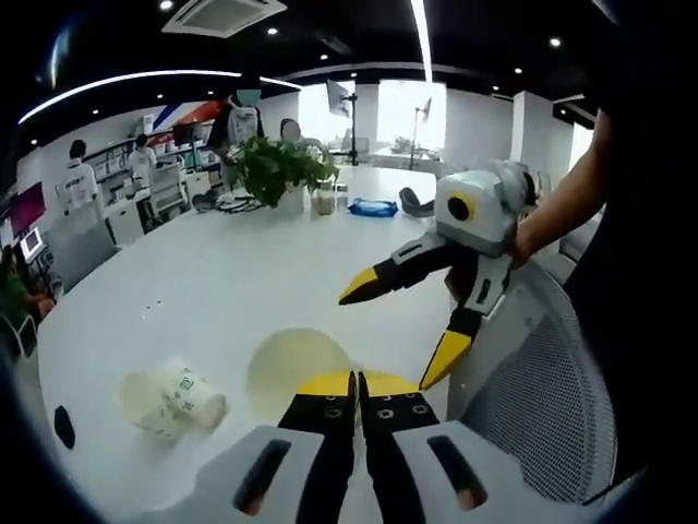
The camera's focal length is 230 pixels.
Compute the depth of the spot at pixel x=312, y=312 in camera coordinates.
40.4 centimetres
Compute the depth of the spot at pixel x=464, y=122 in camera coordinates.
422.6 centimetres
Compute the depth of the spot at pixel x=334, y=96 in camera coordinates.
172.8 centimetres
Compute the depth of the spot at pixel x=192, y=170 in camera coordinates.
302.8 centimetres
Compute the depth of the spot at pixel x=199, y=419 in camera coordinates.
17.7 centimetres
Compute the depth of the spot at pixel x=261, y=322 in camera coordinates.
37.5 centimetres
